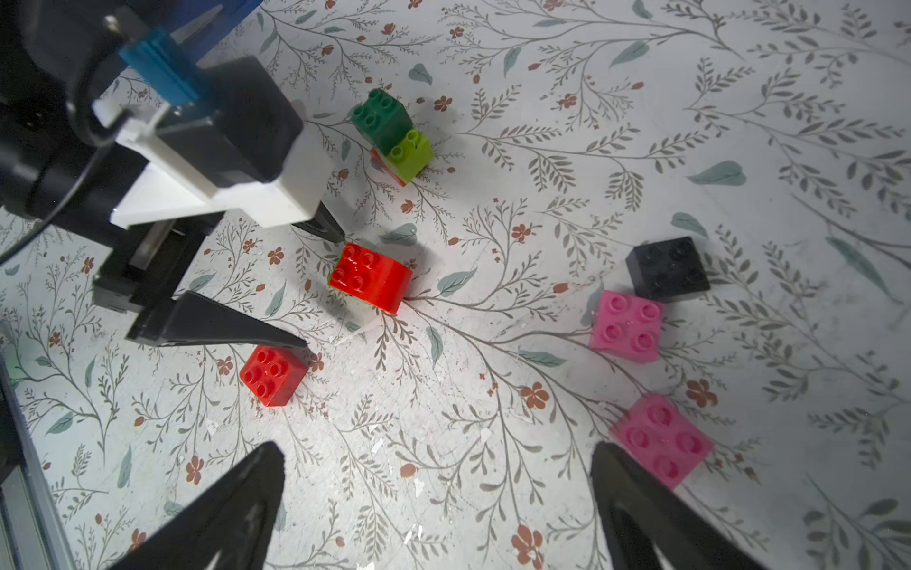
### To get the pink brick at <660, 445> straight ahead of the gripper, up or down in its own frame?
down

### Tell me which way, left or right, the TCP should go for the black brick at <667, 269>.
right

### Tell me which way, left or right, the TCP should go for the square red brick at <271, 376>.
left

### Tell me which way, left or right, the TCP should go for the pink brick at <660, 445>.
right

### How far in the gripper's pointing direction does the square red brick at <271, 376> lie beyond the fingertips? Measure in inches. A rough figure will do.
approx. 5 inches

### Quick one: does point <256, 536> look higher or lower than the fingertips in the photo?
lower

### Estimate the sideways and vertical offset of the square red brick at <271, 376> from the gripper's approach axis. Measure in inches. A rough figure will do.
left 5 inches and down 3 inches

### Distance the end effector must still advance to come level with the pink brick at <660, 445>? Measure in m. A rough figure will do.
approx. 0.05 meters

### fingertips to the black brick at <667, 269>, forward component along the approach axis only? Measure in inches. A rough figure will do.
approx. 4 inches

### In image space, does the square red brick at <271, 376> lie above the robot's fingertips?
yes

